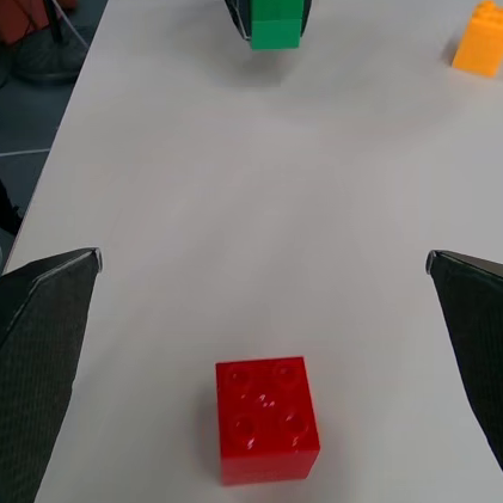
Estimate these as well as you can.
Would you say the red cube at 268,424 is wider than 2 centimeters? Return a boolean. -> True
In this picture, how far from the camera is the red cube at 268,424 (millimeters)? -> 147 millimeters from the camera.
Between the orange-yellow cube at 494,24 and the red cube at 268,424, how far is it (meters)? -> It comes to 0.317 meters.
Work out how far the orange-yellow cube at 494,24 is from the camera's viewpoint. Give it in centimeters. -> Its depth is about 32.6 centimeters.
